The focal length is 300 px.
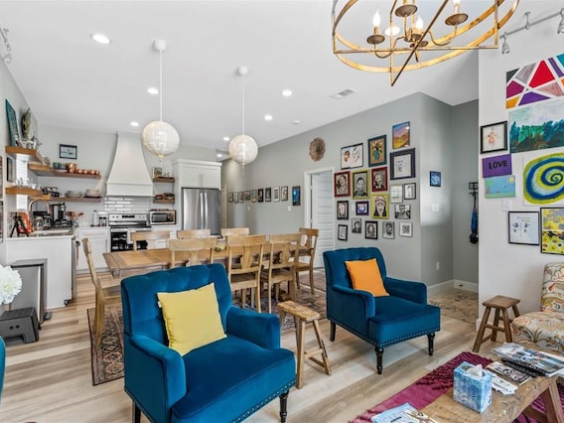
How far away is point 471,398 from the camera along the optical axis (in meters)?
1.31

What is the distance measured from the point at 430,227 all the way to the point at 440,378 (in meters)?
2.62

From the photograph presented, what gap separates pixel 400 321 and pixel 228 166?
25.7ft

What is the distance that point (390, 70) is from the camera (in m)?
1.94

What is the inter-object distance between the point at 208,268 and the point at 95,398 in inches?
44.9

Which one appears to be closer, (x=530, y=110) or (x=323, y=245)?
(x=530, y=110)

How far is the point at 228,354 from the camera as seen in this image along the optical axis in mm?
1720

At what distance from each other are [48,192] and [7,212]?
2356mm

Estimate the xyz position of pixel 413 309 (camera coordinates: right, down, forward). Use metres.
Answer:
(1.13, 0.84, 2.51)

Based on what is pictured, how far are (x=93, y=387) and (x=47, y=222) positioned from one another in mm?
4373

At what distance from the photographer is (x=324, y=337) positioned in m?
3.02

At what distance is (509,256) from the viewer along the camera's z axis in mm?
2897

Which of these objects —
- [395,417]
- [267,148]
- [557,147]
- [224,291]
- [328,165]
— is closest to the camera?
[395,417]

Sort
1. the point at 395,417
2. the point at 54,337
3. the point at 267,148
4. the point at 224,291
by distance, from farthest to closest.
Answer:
the point at 267,148
the point at 54,337
the point at 224,291
the point at 395,417

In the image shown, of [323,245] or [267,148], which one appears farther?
[267,148]

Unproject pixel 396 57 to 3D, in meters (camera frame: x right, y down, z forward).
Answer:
(1.29, -1.73, 3.30)

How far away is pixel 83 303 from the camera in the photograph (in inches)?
165

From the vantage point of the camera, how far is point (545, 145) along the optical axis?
8.66ft

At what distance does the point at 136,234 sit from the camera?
406cm

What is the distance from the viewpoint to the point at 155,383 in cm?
145

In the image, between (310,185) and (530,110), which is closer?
(530,110)

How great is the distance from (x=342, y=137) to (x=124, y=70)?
11.6 feet

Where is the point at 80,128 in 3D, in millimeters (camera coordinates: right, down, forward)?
(-4094, -1696, 6300)
